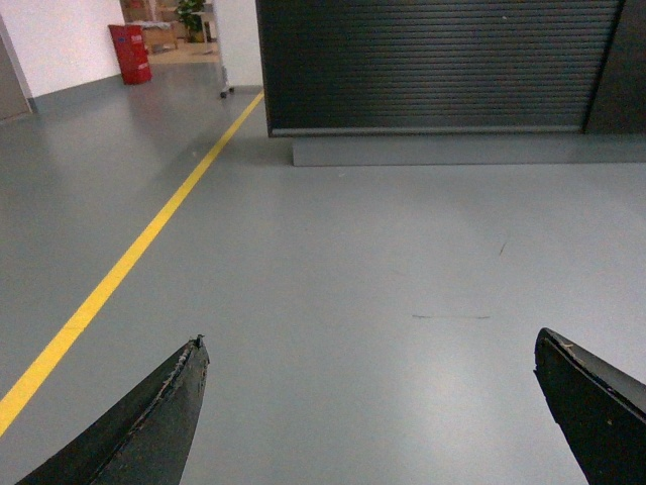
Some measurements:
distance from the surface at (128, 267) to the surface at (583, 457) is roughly 123.2 cm
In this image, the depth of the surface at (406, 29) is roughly 150.8 cm.
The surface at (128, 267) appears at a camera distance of 114.0 cm.
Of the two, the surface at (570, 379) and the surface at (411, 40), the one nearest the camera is the surface at (570, 379).
